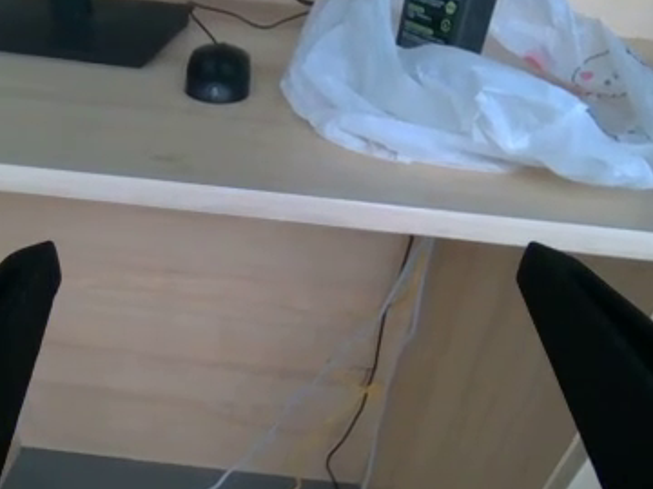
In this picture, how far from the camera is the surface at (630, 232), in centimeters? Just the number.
37.0
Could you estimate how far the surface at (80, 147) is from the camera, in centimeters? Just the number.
36.5
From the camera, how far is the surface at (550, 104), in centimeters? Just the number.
35.1
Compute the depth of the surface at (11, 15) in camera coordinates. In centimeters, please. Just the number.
55.0
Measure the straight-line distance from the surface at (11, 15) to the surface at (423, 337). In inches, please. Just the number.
26.1
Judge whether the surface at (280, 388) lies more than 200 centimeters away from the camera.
No
